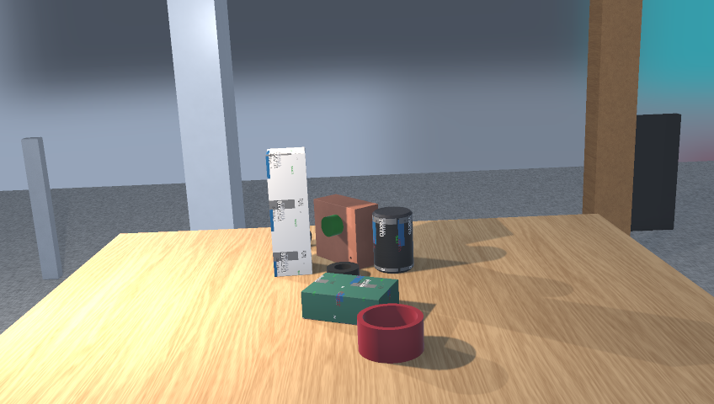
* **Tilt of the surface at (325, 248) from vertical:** 0°
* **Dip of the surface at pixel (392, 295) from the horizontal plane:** 90°
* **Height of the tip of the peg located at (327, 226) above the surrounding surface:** 0.9 inches
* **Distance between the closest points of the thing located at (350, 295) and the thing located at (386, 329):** 1.0 inches
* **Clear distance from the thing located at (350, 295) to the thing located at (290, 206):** 4.9 inches
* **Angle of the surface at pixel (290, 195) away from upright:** 0°
